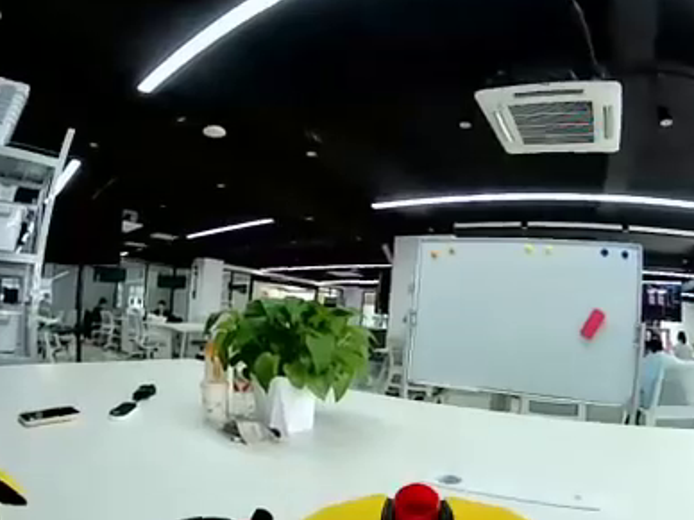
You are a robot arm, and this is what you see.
In terms of distance from the camera, does the point at [659, 447] exceed the point at [625, 136]?
No.

between the point at [655, 161] and the point at [312, 286] which is further from camera
point at [312, 286]

In this image, is the point at [349, 510] over 60 mm away from the camera?
Yes.

Depth of the point at [655, 433] from the viewer in millimetres? Roughly is fine. Leave out the unit.
654

What's the distance from my viewpoint to the point at [660, 454] in millimetres? Roughly is fine. Leave out the unit.
509

